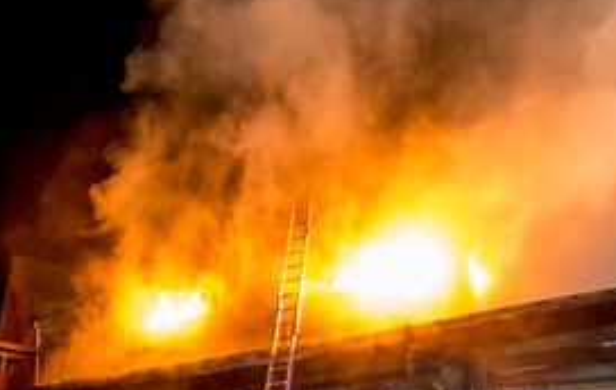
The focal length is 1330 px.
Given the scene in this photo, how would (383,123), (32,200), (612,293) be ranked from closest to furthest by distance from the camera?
1. (612,293)
2. (383,123)
3. (32,200)

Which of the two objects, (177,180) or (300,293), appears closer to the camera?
(300,293)

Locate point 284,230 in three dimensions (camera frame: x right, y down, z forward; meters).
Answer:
(-0.35, 0.51, 19.39)

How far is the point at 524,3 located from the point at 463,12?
3.39 feet

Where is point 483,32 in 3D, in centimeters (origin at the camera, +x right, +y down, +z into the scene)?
(279, -258, 2115)

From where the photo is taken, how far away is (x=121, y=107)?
1110 inches

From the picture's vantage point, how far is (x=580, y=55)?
71.8ft

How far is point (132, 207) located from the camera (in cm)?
2139

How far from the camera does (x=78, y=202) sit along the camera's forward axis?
27.4 m

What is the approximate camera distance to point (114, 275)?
21.0 metres

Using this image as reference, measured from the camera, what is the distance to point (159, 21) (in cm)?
2209

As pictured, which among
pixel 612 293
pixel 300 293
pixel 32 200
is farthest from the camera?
pixel 32 200

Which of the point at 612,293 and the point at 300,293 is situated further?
the point at 300,293

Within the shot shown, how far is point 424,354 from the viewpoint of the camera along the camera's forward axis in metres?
15.2

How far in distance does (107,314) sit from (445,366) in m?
7.25

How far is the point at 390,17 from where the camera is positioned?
813 inches

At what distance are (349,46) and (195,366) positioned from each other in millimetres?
6069

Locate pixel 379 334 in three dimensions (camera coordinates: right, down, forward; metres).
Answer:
(0.80, 1.57, 15.10)

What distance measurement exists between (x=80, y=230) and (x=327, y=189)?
26.2 feet

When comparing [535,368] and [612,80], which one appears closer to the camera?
[535,368]

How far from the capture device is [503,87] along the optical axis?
2129 centimetres

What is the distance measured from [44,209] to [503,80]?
11228 mm

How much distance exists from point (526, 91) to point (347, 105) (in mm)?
3142
